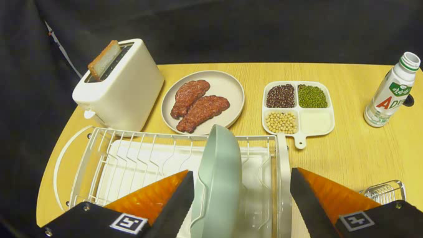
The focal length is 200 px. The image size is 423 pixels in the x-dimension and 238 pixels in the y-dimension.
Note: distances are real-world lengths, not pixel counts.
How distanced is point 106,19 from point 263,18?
0.55 m

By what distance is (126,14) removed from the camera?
56.2 cm

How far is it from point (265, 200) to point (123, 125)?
33.0cm

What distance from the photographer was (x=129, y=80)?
1.387 feet

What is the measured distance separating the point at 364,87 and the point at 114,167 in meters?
0.64

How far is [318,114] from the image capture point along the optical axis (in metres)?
0.39

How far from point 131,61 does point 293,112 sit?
0.38 m

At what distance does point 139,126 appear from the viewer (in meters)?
0.47

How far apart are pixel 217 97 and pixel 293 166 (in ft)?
0.81

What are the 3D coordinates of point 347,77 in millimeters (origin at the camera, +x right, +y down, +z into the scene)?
(356, -117, 440)

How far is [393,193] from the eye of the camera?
0.23 metres

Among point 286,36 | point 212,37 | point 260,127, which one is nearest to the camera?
point 260,127

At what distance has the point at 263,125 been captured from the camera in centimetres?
40.3

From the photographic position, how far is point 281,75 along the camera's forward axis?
0.50m

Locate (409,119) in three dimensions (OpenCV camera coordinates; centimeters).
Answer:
(45.2, 2.3, 30.8)

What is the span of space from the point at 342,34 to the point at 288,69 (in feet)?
0.79

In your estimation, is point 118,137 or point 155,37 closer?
point 118,137

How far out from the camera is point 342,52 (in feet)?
1.76

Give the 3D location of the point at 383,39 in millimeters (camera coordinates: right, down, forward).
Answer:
(560, -282, 441)

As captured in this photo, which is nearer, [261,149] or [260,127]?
[261,149]

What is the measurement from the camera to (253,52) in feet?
2.06

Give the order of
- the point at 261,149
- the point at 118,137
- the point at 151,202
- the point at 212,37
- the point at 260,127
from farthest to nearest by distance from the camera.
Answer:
the point at 212,37 > the point at 118,137 > the point at 260,127 > the point at 261,149 > the point at 151,202

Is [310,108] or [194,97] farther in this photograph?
[194,97]
